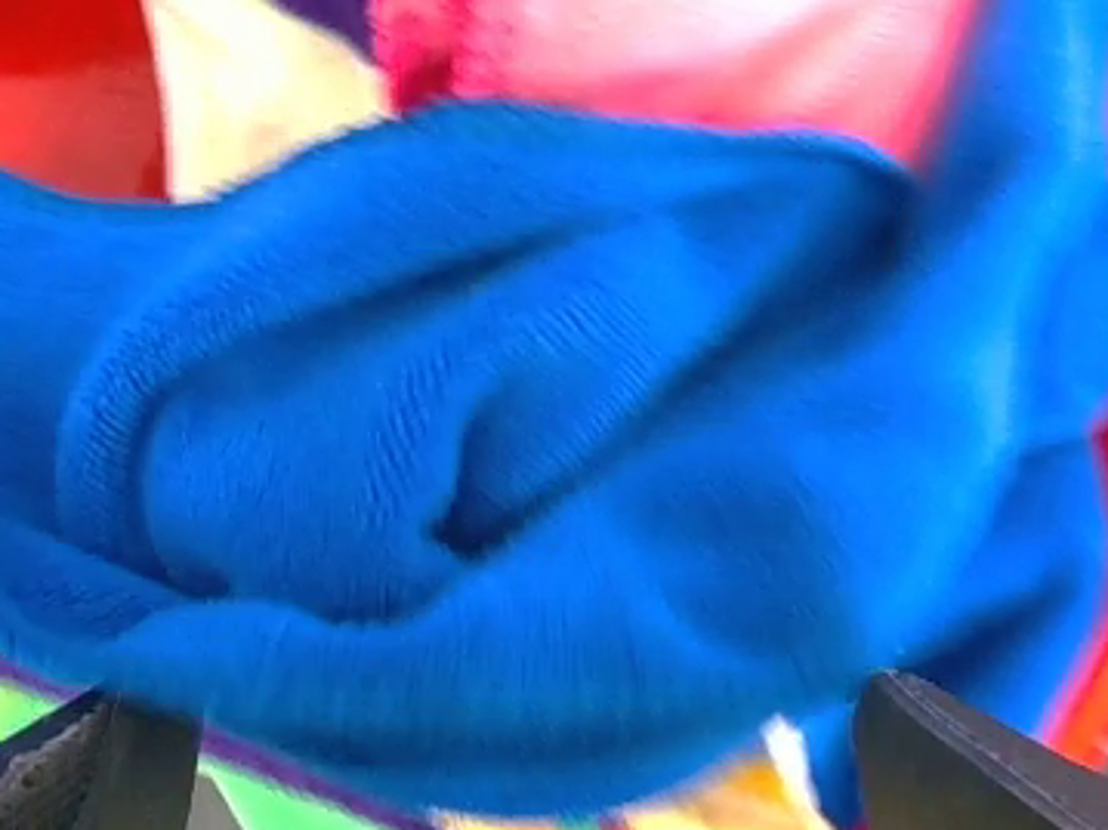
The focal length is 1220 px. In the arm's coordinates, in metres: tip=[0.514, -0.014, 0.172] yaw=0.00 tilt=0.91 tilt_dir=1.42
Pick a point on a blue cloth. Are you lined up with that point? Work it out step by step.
Blue cloth: at (492, 458)
Where the gripper would land if lowered vertically: (525, 698)
Gap right in the picture ~ -0.004 m
Gap up in the picture ~ 0.029 m
Picture right, in the arm's axes = (cos(yaw), sin(yaw)) = (cos(0.00), sin(0.00)) = (1.000, 0.000)
Picture up, in the arm's axes = (-sin(yaw), cos(yaw)) = (0.000, 1.000)
Move = gap right * picture right + gap up * picture up = -0.004 * (1.000, 0.000) + 0.029 * (0.000, 1.000) = (-0.004, 0.029) m
Goal = tip + move = (0.514, -0.014) + (-0.004, 0.029) = (0.510, 0.015) m
Length of the move = sqrt((-0.004)**2 + 0.029**2) = 0.029 m
Lined up (within 0.02 m)? 0.029 >= 0.02, so no
